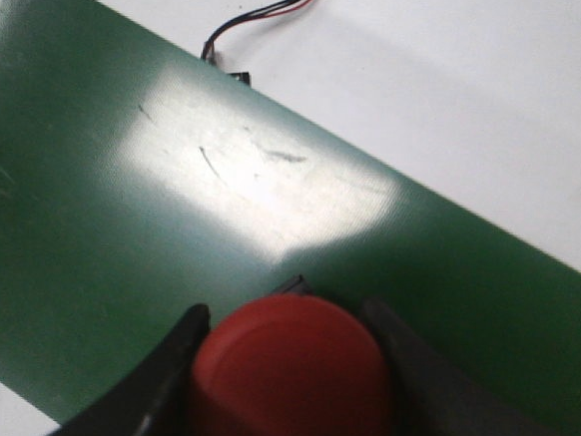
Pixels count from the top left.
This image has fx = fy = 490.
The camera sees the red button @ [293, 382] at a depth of 8.5cm.
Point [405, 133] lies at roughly 25.4cm from the camera.
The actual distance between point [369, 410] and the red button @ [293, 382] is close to 1.4cm.
